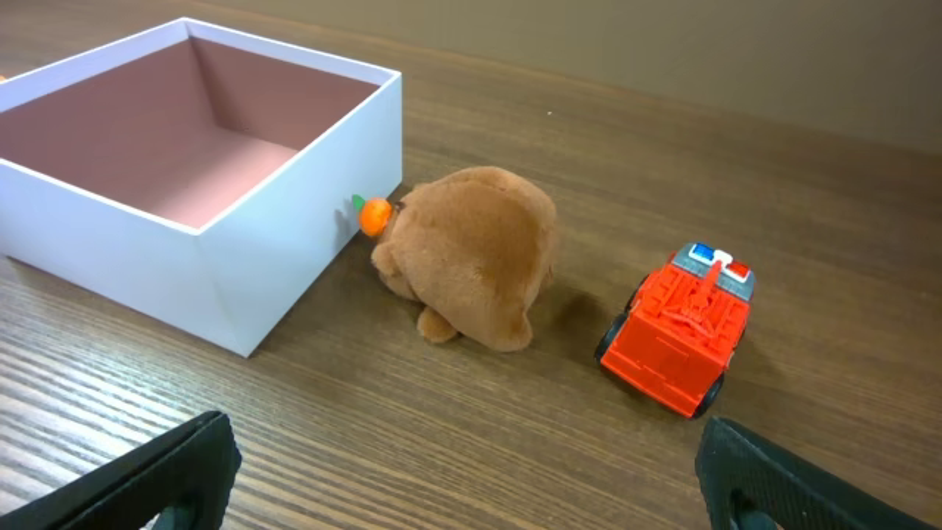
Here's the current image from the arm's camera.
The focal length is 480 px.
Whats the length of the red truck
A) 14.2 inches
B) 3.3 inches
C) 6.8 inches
B
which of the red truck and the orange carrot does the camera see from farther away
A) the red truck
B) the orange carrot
B
